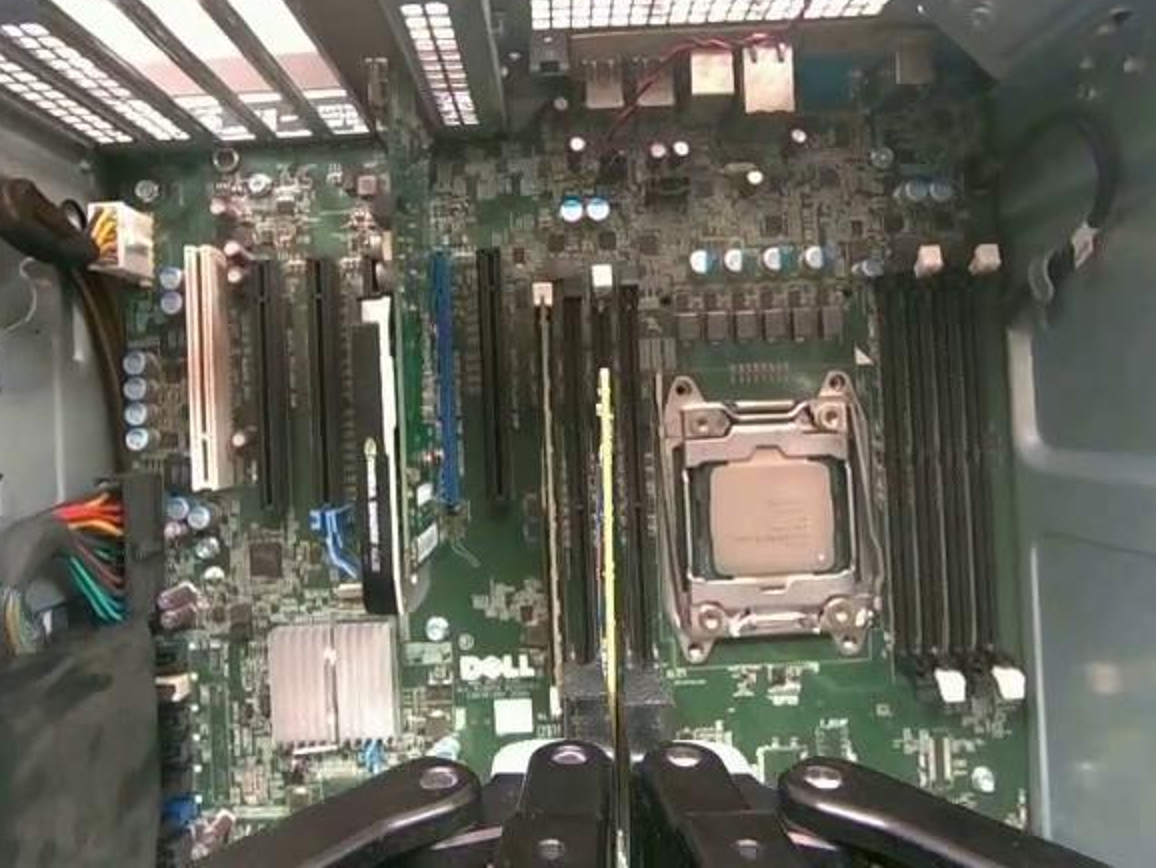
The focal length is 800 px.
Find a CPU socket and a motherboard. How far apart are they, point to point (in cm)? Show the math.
CPU socket: at (771, 547), depth ~ 28.0 cm
Motherboard: at (567, 399), depth ~ 28.6 cm
Difference across the image ~ 8.9 cm
Depth difference = 28.6 - 28.0 = 0.6 cm
Straight-line distance = sqrt(difference across the image**2 + depth difference**2) = sqrt(8.9**2 + 0.6**2) = 8.9 cm
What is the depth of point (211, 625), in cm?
28.8
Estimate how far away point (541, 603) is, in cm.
28.8
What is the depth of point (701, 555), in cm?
28.5
